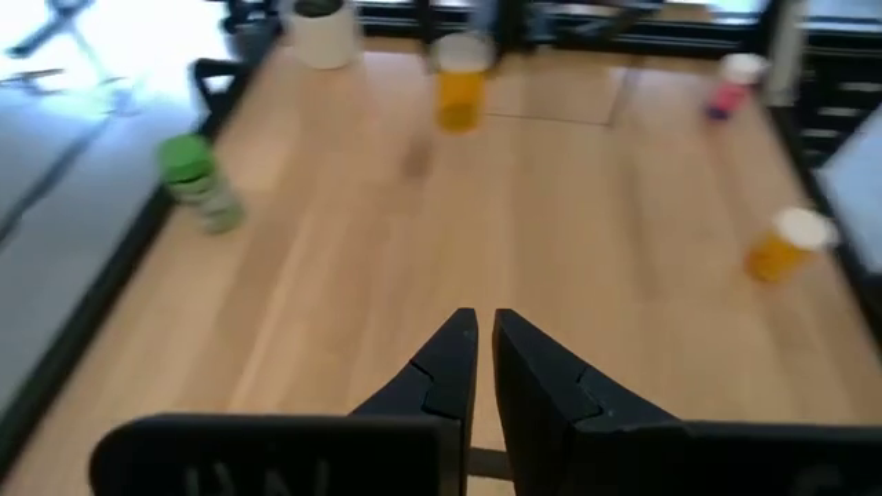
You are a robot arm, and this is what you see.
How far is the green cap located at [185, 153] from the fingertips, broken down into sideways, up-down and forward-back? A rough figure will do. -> Left 10 inches; up 0 inches; forward 13 inches.
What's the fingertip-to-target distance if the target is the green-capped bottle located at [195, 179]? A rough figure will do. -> 16 inches.
